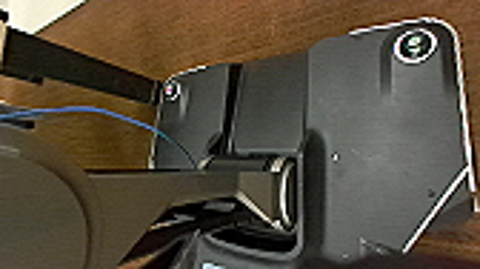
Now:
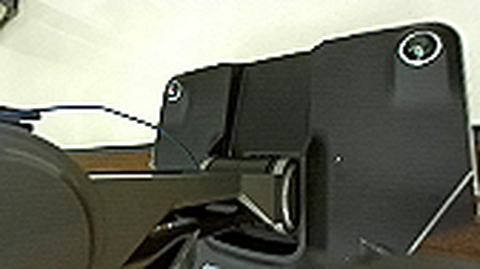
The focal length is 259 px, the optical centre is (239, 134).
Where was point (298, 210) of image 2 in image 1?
[296, 207]
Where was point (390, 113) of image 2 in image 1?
[386, 110]
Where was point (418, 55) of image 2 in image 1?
[413, 52]
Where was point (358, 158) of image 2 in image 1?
[355, 156]
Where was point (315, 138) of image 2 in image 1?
[313, 137]
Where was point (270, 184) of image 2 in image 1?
[267, 182]
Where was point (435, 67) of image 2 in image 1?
[430, 64]
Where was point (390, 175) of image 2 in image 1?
[386, 173]
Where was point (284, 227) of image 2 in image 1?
[281, 224]
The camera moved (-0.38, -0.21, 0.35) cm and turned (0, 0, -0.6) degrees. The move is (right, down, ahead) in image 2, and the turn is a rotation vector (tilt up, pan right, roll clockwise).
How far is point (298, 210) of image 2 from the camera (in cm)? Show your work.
In image 1: (296, 207)
Lens distortion: small
With the camera's turn undone = (296, 207) rotated by (0, 0, 0.6) degrees = (295, 208)
Parallax in x = 295 − 298 = -3 px, too small to triangulate
Depth ≈ 42.3 cm
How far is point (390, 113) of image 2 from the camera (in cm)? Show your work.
In image 1: (386, 110)
Lens distortion: small
With the camera's turn undone = (386, 110) rotated by (0, 0, 0.6) degrees = (386, 112)
Parallax in x = 386 − 390 = -4 px, too small to triangulate
Depth ≈ 42.0 cm
